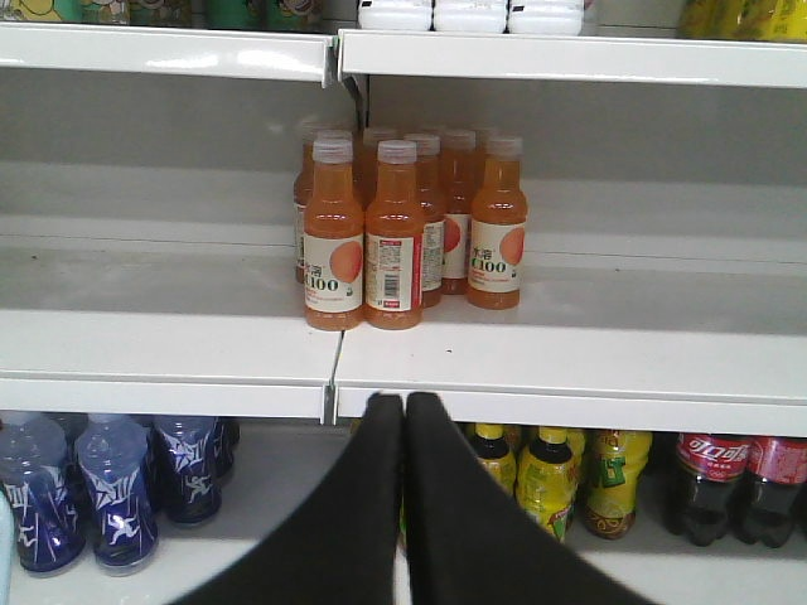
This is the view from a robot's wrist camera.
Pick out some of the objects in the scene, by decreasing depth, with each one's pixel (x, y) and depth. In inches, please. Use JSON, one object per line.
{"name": "cola bottle", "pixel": [762, 507], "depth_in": 30.2}
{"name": "yellow drink bottle", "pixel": [618, 458], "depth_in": 29.6}
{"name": "cola bottle", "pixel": [709, 468], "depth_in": 29.4}
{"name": "orange juice bottle", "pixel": [483, 134], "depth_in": 29.2}
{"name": "orange juice bottle", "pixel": [457, 158], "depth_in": 28.4}
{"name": "orange juice bottle", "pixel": [499, 209], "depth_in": 27.4}
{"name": "orange juice bottle", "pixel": [371, 136], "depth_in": 26.6}
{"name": "dark blue bottle", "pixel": [112, 450], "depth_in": 26.5}
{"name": "orange juice bottle", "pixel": [431, 198], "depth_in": 26.4}
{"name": "dark blue bottle", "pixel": [33, 446], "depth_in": 26.4}
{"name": "orange juice bottle", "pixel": [395, 219], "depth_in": 24.9}
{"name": "orange juice bottle", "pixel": [334, 222], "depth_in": 24.6}

